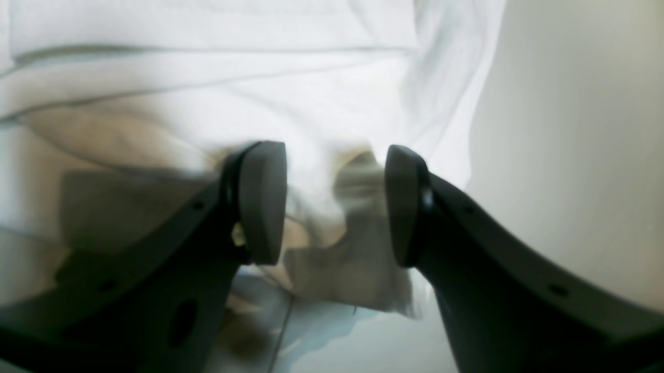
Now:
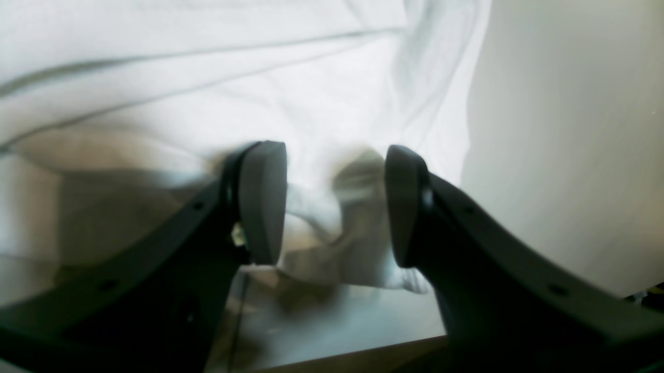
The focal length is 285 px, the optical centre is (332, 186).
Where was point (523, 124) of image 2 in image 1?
hidden
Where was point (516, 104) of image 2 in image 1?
hidden
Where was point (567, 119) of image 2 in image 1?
hidden
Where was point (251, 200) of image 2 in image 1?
on the gripper
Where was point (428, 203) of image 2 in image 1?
on the gripper
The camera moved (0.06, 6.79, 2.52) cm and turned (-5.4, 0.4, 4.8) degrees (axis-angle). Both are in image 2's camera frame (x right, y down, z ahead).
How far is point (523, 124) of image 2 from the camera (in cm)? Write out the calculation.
In image 1: hidden, so can't triangulate
Estimated depth ≈ 16.4 cm
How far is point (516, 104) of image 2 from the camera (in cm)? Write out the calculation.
In image 1: hidden, so can't triangulate
Estimated depth ≈ 15.7 cm
